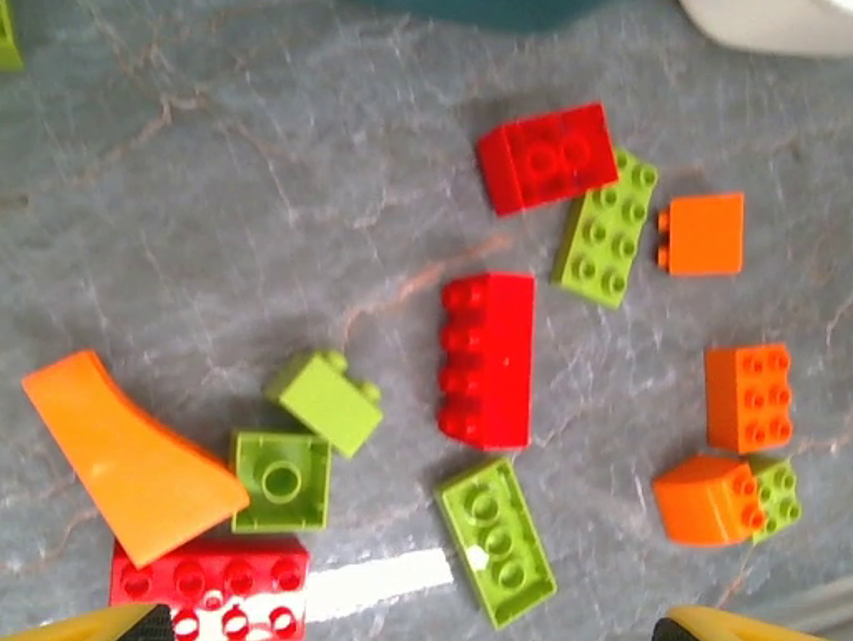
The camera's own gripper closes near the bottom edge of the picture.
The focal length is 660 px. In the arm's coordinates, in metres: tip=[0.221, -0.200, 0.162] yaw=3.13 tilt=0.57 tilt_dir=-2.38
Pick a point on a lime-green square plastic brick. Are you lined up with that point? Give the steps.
Lime-green square plastic brick: pixel (484, 506)
Where the gripper would land: (248, 478)
Error right in the picture ≈ 0.094 m
Error up in the picture ≈ -0.023 m
Picture right, in the arm's axes = (cos(yaw), sin(yaw)) = (cos(3.13), sin(3.13)) = (-1.000, 0.012)
Picture up, in the arm's axes = (-sin(yaw), cos(yaw)) = (-0.012, -1.000)
Move = error right * picture right + error up * picture up = 0.094 * (-1.000, 0.012) + (-0.023) * (-0.012, -1.000) = (-0.094, 0.024) m
Goal = tip + move = (0.221, -0.200) + (-0.094, 0.024) = (0.127, -0.176) m
Length of the move = sqrt((-0.094)^2 + 0.024^2) = 0.097 m
Lined up (within 0.02 m)? 0.097 >= 0.02, so no
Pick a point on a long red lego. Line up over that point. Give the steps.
Long red lego: pixel (488, 332)
Where the gripper would land: (248, 478)
Error right in the picture ≈ 0.083 m
Error up in the picture ≈ 0.046 m
Picture right, in the arm's axes = (cos(yaw), sin(yaw)) = (cos(3.13), sin(3.13)) = (-1.000, 0.012)
Picture up, in the arm's axes = (-sin(yaw), cos(yaw)) = (-0.012, -1.000)
Move = error right * picture right + error up * picture up = 0.083 * (-1.000, 0.012) + 0.046 * (-0.012, -1.000) = (-0.084, -0.045) m
Goal = tip + move = (0.221, -0.200) + (-0.084, -0.045) = (0.137, -0.245) m
Length of the move = sqrt((-0.084)^2 + (-0.045)^2) = 0.095 m
Already lined up (within 0.02 m)? 0.095 >= 0.02, so no
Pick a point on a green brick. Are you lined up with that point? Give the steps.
Green brick: pixel (336, 407)
Where the gripper would land: (248, 478)
Error right in the picture ≈ 0.027 m
Error up in the picture ≈ 0.022 m
Picture right, in the arm's axes = (cos(yaw), sin(yaw)) = (cos(3.13), sin(3.13)) = (-1.000, 0.012)
Picture up, in the arm's axes = (-sin(yaw), cos(yaw)) = (-0.012, -1.000)
Move = error right * picture right + error up * picture up = 0.027 * (-1.000, 0.012) + 0.022 * (-0.012, -1.000) = (-0.027, -0.022) m
Goal = tip + move = (0.221, -0.200) + (-0.027, -0.022) = (0.194, -0.222) m
Length of the move = sqrt((-0.027)^2 + (-0.022)^2) = 0.035 m
Lined up (within 0.02 m)? 0.035 >= 0.02, so no
